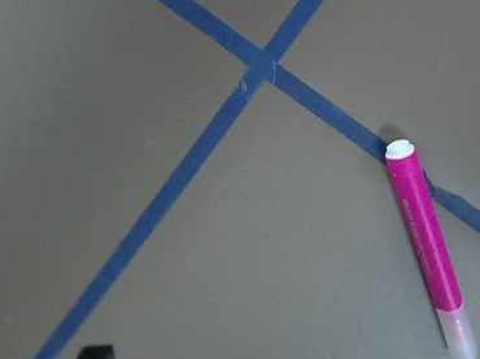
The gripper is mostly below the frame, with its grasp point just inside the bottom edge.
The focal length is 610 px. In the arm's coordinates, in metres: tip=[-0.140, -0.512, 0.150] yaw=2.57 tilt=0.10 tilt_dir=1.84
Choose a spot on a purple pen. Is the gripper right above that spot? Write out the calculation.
Purple pen: at (401, 159)
Going straight down, the gripper lands at: (252, 194)
Gap right in the image ≈ 0.074 m
Gap up in the image ≈ 0.019 m
Image right, in the arm's axes = (cos(yaw), sin(yaw)) = (cos(2.57), sin(2.57)) = (-0.841, 0.541)
Image up, in the arm's axes = (-sin(yaw), cos(yaw)) = (-0.541, -0.841)
Move = gap right × image right + gap up × image up = 0.074 × (-0.841, 0.541) + 0.019 × (-0.541, -0.841) = (-0.073, 0.024) m
Goal = tip + move = (-0.140, -0.512) + (-0.073, 0.024) = (-0.213, -0.488) m
Length of the move = √((-0.073)² + 0.024²) = 0.077 m
Lined up (within 0.02 m)? 0.077 ≥ 0.02, so no
